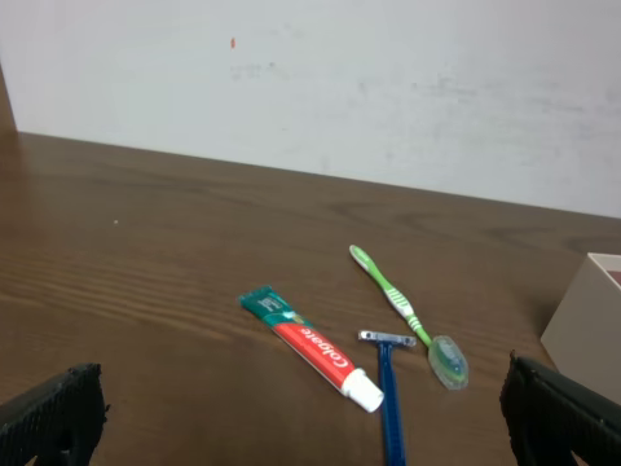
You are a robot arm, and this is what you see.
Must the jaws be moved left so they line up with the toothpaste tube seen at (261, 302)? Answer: Yes
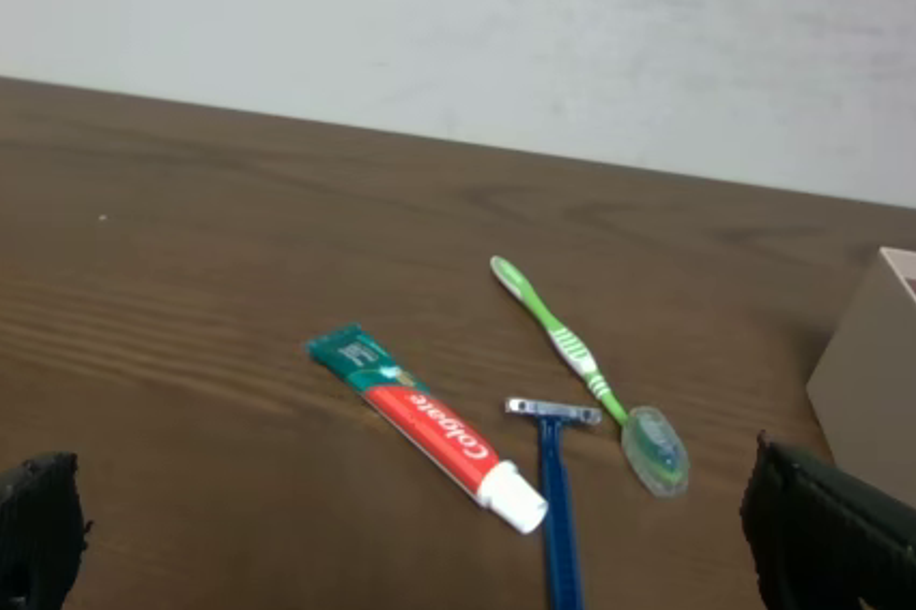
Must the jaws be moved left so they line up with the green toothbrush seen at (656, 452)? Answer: No
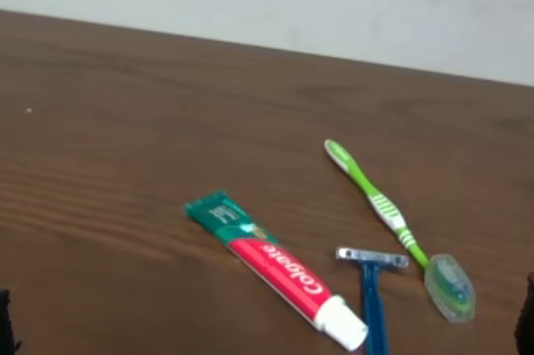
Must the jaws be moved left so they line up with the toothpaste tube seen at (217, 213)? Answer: Yes
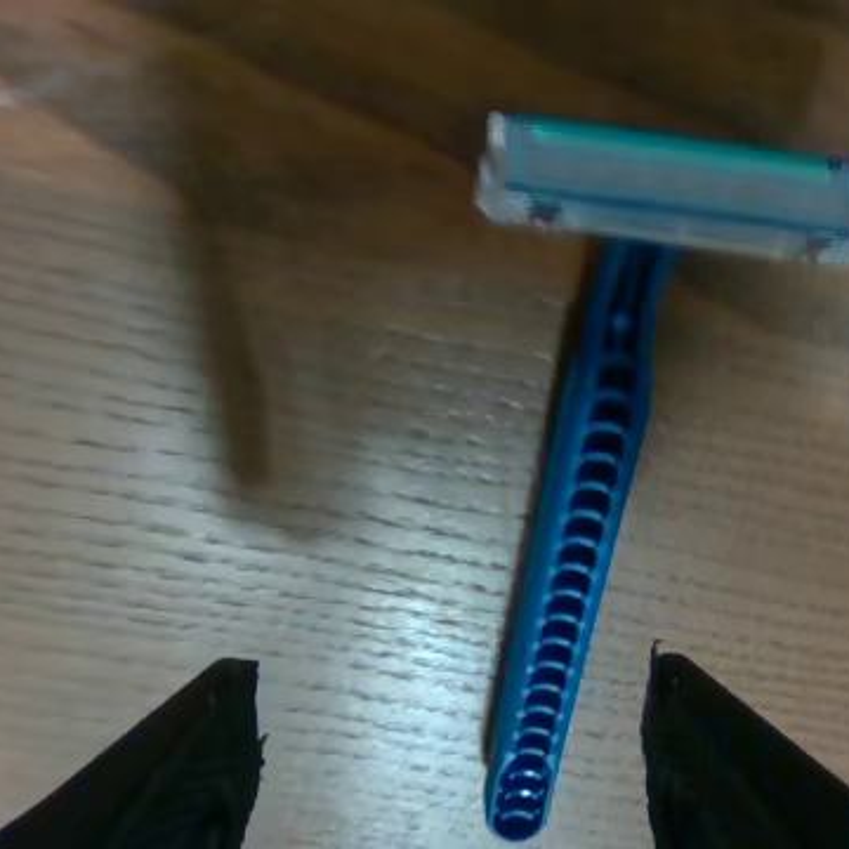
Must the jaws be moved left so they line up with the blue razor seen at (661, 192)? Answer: No
